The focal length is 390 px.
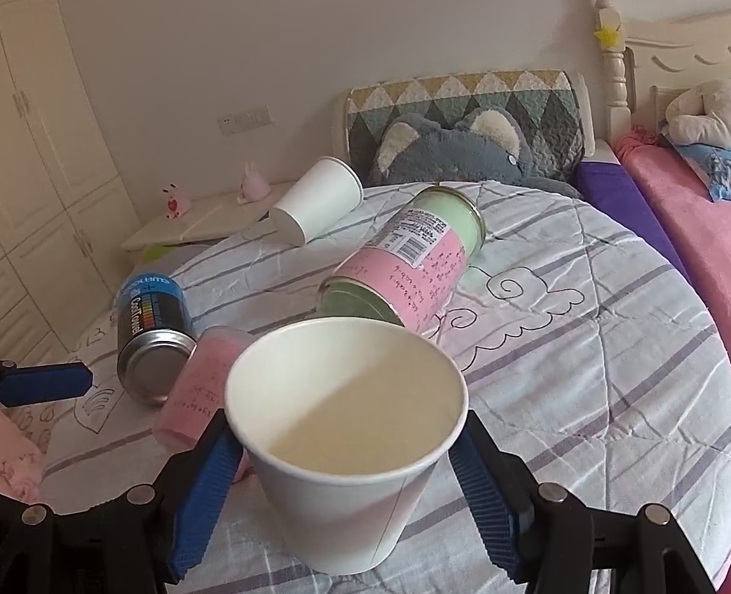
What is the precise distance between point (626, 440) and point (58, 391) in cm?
28.6

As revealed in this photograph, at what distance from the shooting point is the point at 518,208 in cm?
37.9

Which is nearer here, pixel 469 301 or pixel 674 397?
pixel 674 397

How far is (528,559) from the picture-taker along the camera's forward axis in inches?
2.34

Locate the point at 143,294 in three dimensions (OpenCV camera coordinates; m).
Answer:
(-0.175, -0.004, 0.276)

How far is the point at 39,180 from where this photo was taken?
4.354 feet

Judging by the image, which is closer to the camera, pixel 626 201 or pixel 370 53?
pixel 626 201

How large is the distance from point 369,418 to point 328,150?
1342mm

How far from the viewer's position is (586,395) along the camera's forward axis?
18.5 centimetres

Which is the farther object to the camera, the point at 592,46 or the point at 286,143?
the point at 286,143

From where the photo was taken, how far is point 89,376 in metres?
0.166

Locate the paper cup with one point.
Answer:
[351, 455]

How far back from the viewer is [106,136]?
163.0cm

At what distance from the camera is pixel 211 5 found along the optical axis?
1097 millimetres

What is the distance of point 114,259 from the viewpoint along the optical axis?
1794 millimetres

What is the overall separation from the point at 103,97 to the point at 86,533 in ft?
7.155

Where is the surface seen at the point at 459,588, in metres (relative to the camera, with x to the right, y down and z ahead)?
(0.040, 0.115, 0.122)

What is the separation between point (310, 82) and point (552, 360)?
51.33 inches
